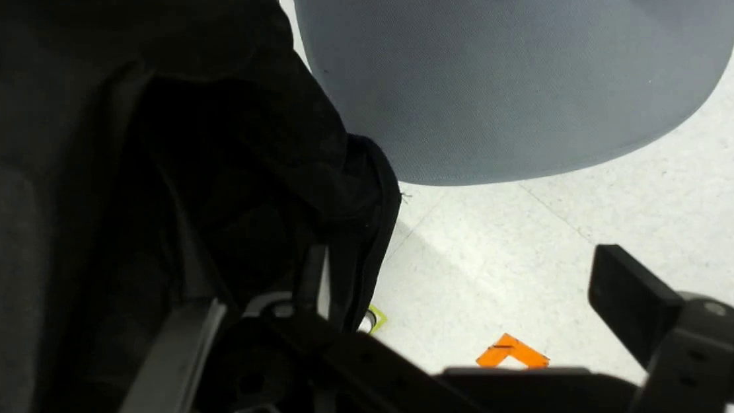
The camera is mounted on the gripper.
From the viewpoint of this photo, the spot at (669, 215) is 1.08 metres away.
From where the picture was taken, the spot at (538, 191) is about 1.15 metres away.
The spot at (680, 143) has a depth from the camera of 1.04 metres.
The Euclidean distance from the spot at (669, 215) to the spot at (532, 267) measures 0.32 metres.
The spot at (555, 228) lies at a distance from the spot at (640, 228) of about 0.18 metres.
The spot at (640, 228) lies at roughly 1.11 metres from the camera.
